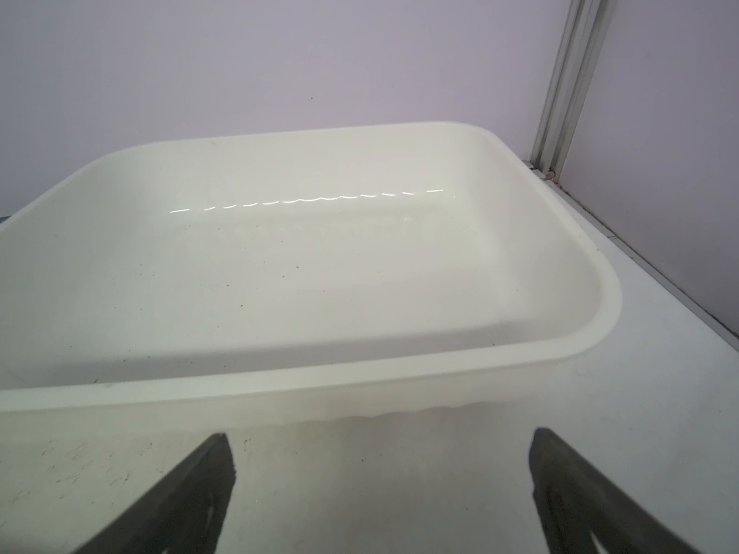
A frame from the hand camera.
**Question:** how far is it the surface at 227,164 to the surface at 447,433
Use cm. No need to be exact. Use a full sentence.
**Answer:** The real-world distance between the surface at 227,164 and the surface at 447,433 is approximately 29 cm.

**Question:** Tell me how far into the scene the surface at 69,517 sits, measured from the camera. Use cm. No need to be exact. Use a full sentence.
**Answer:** The surface at 69,517 has a depth from the camera of 15 cm.

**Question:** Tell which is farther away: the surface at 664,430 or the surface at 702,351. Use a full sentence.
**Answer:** Looking at the surface at 664,430 and the surface at 702,351, the one further back is the surface at 702,351.

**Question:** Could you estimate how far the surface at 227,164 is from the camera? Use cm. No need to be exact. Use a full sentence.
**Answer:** The distance from the camera to the surface at 227,164 is 30 cm.

